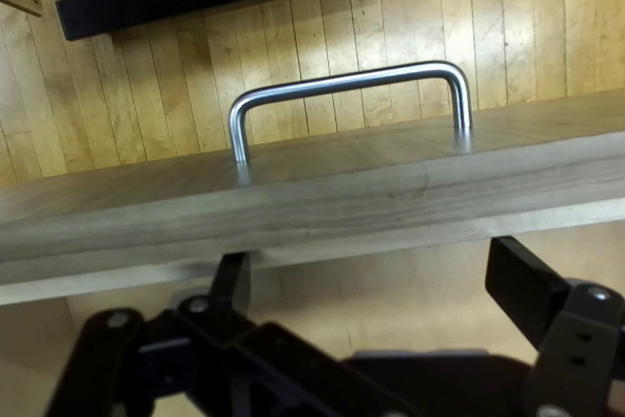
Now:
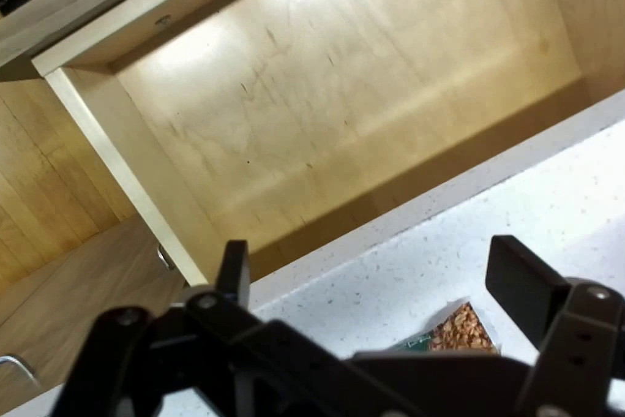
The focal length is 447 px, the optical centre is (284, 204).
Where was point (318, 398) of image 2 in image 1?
on the gripper
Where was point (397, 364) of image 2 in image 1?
on the gripper
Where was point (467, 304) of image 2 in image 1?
out of view
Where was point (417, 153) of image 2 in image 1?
hidden
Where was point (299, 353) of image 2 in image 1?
on the gripper
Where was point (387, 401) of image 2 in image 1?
on the gripper
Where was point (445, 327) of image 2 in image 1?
out of view
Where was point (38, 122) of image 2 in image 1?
[12, 98]
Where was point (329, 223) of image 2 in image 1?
out of view
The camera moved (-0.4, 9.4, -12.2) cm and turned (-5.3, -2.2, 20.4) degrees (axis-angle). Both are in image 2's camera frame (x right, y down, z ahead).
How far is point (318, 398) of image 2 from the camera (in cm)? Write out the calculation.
In image 1: it moves with the camera, so can't triangulate
Depth ≈ 7.5 cm
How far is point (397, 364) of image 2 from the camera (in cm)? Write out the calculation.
In image 1: it moves with the camera, so can't triangulate
Depth ≈ 9.1 cm
